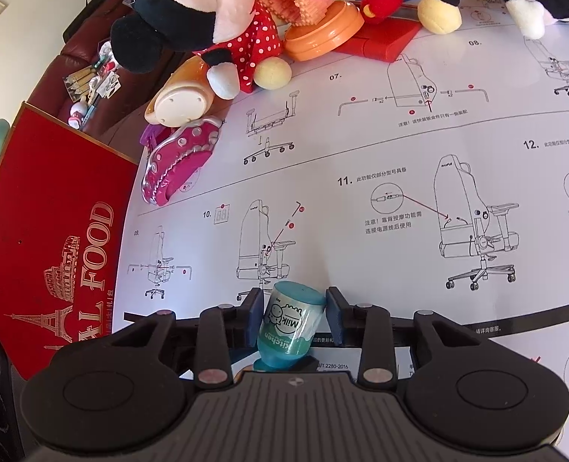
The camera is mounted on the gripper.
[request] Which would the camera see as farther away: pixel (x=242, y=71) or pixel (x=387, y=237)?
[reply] pixel (x=242, y=71)
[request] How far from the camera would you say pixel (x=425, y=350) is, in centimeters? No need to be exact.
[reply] 7
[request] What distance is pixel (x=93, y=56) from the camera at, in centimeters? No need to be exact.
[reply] 124
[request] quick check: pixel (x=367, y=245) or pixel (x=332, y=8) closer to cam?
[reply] pixel (x=367, y=245)
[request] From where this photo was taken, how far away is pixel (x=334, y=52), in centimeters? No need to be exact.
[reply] 23
